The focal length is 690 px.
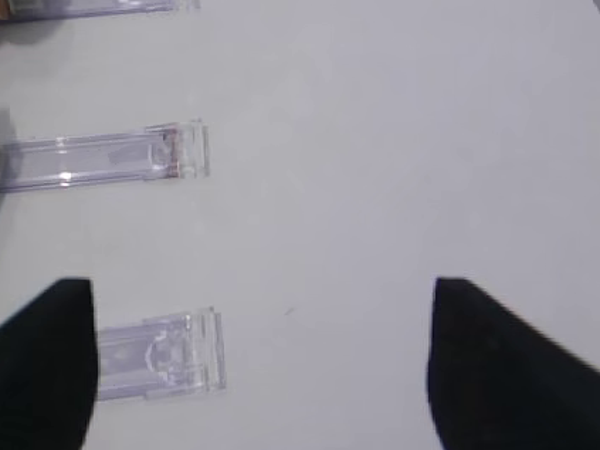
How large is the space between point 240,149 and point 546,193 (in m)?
0.174

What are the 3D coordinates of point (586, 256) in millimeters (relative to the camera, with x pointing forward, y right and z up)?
(371, 148, -16)

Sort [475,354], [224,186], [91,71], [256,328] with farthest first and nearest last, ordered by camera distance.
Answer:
[91,71] → [224,186] → [256,328] → [475,354]

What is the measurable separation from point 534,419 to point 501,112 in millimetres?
365

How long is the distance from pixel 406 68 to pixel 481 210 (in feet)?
0.376

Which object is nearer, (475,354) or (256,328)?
(475,354)

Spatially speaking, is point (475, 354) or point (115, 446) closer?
point (475, 354)

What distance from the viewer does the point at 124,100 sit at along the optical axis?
428mm

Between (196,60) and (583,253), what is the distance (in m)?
0.259

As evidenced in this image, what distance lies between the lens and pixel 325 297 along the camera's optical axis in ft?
1.162

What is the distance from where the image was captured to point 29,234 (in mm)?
371

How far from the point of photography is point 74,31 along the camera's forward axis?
0.462 metres

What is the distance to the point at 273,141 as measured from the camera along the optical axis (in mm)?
410

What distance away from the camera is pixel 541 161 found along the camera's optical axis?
15.96 inches

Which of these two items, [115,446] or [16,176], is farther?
[16,176]

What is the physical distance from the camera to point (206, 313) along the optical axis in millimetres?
348

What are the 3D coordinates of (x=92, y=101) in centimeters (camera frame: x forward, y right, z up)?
(42.6, -13.0, 7.8)

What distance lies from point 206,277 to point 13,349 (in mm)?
269

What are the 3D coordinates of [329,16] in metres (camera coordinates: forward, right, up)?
(0.473, 0.021, 0.144)

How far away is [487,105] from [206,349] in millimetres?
227

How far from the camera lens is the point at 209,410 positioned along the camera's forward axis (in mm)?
321

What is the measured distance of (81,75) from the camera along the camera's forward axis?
1.440 feet

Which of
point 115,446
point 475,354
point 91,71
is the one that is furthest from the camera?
point 91,71
